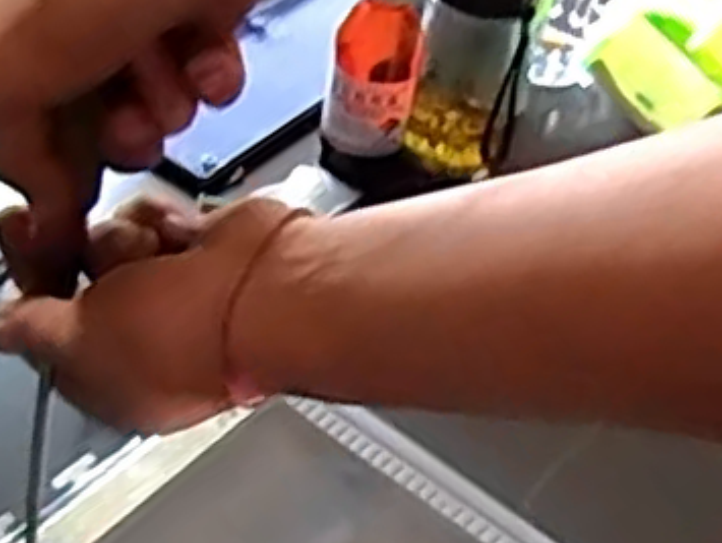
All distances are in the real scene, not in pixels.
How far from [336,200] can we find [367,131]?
48 mm

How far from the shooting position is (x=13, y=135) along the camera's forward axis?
353 mm

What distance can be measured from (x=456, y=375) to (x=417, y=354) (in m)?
0.012

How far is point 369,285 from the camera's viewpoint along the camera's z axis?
33.6 cm

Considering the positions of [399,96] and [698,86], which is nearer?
[399,96]

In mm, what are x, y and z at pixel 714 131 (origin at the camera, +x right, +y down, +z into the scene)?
(88, -36, 303)

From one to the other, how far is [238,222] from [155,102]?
0.050m

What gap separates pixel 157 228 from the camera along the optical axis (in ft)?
1.331

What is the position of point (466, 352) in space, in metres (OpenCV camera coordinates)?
(0.027, 0.021, 0.316)

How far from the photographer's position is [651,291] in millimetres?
291

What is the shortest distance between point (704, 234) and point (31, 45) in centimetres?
19.2

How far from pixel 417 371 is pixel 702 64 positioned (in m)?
0.534

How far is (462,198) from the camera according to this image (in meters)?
0.340

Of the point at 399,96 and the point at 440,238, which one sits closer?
the point at 440,238

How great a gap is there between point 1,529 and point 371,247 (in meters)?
0.264

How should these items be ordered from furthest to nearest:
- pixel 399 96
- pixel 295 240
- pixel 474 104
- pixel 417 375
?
1. pixel 474 104
2. pixel 399 96
3. pixel 295 240
4. pixel 417 375

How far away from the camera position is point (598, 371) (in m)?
0.299

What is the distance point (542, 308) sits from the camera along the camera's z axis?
305mm

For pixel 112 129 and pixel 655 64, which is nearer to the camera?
pixel 112 129

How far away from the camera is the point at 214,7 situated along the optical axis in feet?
1.190

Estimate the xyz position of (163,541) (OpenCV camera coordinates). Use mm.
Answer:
(-89, 121, 531)

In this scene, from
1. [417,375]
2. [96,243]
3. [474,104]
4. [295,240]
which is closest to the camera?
[417,375]

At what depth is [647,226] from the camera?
0.295m
